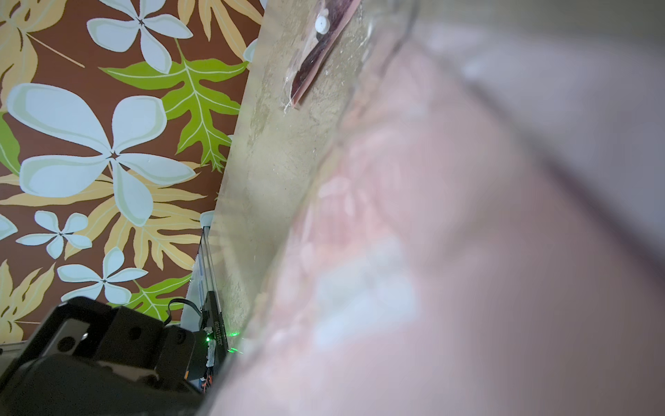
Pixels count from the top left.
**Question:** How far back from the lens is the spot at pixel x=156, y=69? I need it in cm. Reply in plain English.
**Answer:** The camera is 44.0 centimetres from the spot at pixel x=156, y=69.

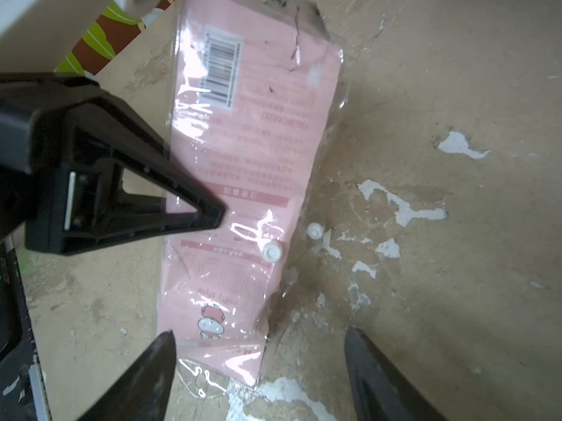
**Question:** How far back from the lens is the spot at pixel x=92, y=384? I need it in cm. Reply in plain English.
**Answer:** The camera is 18.7 centimetres from the spot at pixel x=92, y=384.

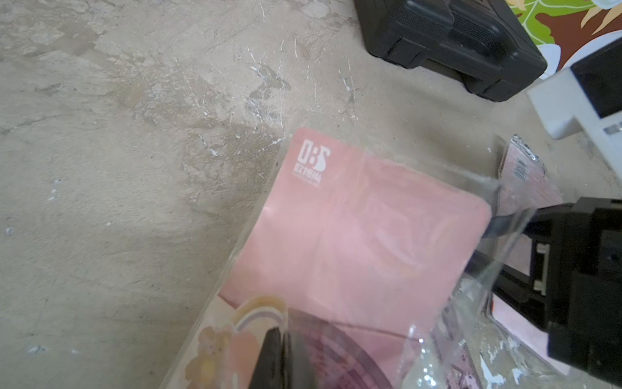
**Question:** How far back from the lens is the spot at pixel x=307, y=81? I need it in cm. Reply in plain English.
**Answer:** The camera is 25.7 centimetres from the spot at pixel x=307, y=81.

